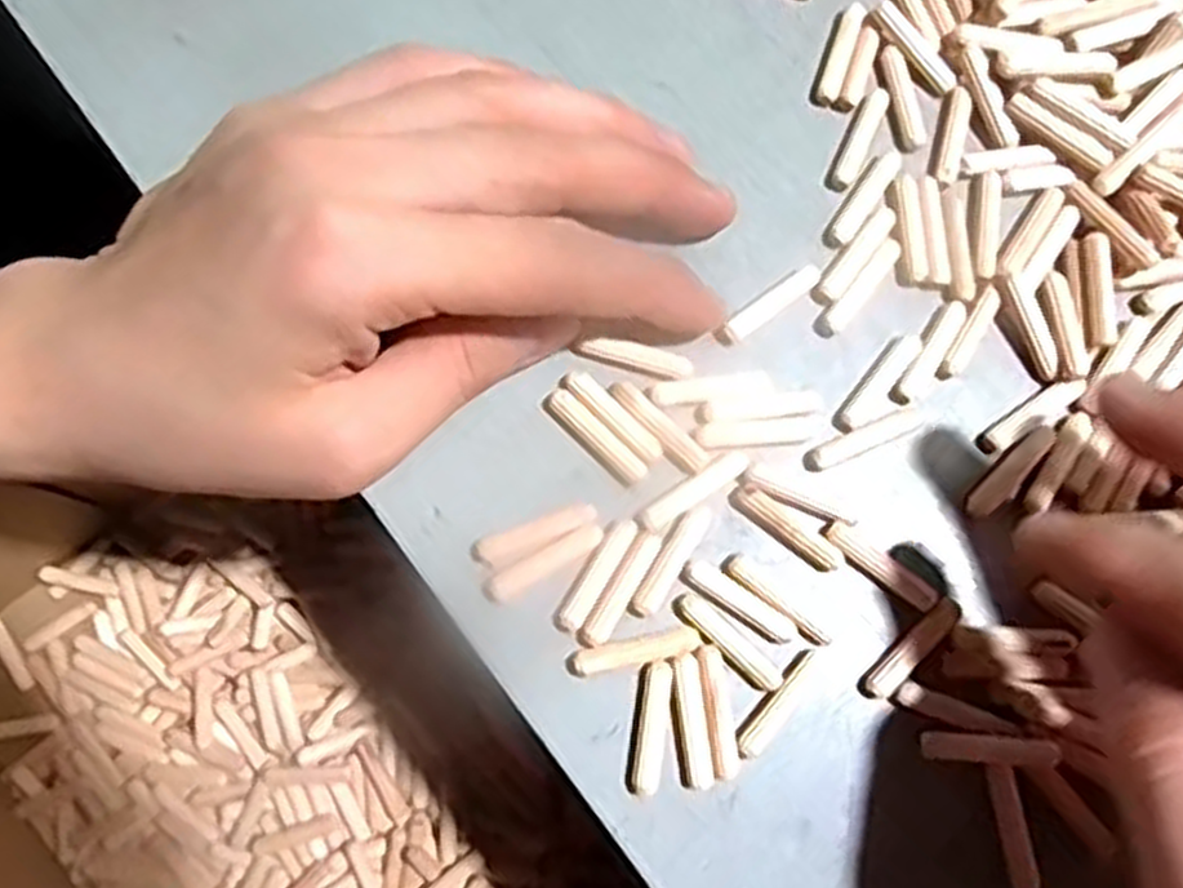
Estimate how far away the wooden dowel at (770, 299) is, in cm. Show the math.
Edge pixels: (722, 339), (819, 270)
True size ≈ 3.0 cm
Size in the image = √((819 − 722)² + (339 − 270)²) = 119 px
Focal length ≈ 1030 px
Depth = focal length × true size ÷ size in the image = 1030 × 3.0 ÷ 119 = 26.0 cm
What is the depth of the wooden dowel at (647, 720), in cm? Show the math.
Edge pixels: (658, 660), (643, 797)
True size ≈ 3.2 cm
Size in the image = √((658 − 643)² + (797 − 660)²) = 138 px
Depth = focal length × true size ÷ size in the image = 1030 × 3.2 ÷ 138 = 23.9 cm
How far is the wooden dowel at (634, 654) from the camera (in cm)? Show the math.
Edge pixels: (569, 671), (698, 634)
True size ≈ 3.1 cm
Size in the image = √((698 − 569)² + (671 − 634)²) = 134 px
Depth = focal length × true size ÷ size in the image = 1030 × 3.1 ÷ 134 = 23.8 cm
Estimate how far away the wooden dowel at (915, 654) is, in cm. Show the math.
Edge pixels: (954, 602), (868, 697)
True size ≈ 3.0 cm
Size in the image = √((954 − 868)² + (697 − 602)²) = 128 px
Depth = focal length × true size ÷ size in the image = 1030 × 3.0 ÷ 128 = 24.1 cm
